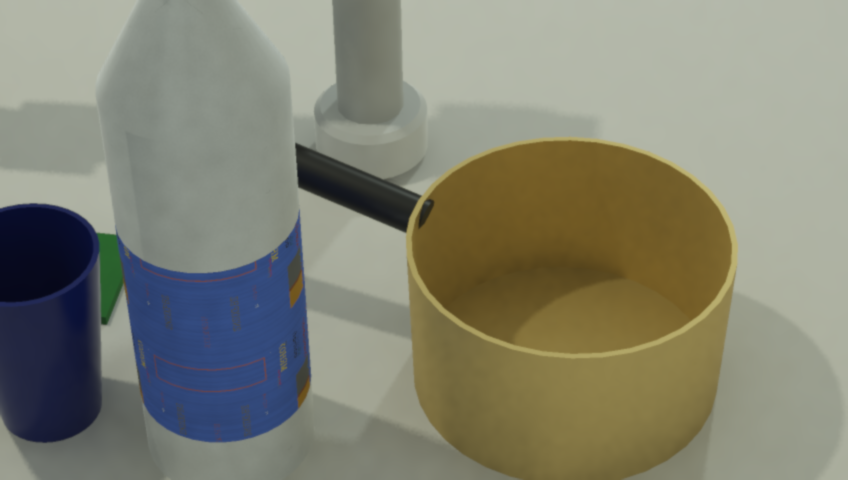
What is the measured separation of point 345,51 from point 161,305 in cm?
27.5

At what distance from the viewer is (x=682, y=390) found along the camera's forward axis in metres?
1.018

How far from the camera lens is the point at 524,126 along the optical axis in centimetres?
125.9

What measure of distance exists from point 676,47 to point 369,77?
24.1 cm

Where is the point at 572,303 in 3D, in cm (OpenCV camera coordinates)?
(8.3, 3.6, 113.3)

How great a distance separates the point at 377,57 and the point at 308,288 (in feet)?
0.463

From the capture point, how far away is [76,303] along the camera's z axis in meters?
1.002

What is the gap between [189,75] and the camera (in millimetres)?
874

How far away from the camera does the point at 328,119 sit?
1.210m

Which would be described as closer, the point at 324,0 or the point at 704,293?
the point at 704,293

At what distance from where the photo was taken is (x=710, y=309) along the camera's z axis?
3.271ft

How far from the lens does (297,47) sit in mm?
1323

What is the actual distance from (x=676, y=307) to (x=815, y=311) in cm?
7.8

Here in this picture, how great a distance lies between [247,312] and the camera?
95.6 cm

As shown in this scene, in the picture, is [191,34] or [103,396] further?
[103,396]

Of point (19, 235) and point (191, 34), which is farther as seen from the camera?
point (19, 235)

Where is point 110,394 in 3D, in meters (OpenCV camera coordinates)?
(-0.169, 0.083, 1.090)
